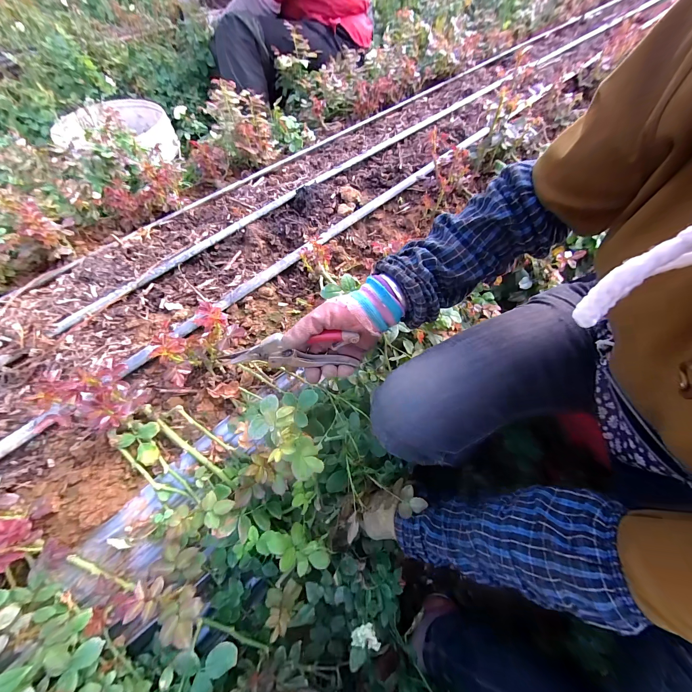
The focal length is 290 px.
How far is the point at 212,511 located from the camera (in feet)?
1.139

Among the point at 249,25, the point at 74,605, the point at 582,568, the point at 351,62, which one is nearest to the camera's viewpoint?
the point at 582,568

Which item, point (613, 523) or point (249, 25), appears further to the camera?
point (249, 25)

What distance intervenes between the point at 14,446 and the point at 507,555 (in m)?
0.592

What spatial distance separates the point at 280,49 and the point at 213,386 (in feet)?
3.770

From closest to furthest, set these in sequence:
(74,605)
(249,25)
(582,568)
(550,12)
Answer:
(582,568)
(74,605)
(249,25)
(550,12)

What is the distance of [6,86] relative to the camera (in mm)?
857

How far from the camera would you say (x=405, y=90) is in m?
1.011

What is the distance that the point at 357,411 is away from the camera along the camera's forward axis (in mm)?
427

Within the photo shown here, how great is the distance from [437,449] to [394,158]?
0.726 m

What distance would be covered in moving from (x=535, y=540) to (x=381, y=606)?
0.304 metres

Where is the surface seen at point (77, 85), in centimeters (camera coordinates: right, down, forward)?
(-83.6, -81.2, 90.6)

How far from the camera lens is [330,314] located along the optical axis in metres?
0.325

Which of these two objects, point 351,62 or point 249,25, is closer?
point 249,25

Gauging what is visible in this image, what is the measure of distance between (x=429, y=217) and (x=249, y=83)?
0.807 metres

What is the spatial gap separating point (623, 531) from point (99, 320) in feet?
2.235

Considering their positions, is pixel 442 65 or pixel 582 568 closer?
pixel 582 568

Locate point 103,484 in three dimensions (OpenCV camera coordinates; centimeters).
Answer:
(-29.6, 16.9, 35.4)

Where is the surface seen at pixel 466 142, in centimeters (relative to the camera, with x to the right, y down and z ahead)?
(32.3, -54.3, 77.7)

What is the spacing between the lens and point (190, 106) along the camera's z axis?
1.000m

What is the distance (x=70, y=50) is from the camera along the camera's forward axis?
0.905m

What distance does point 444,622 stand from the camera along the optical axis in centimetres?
45.5

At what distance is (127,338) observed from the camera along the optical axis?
1.524 ft
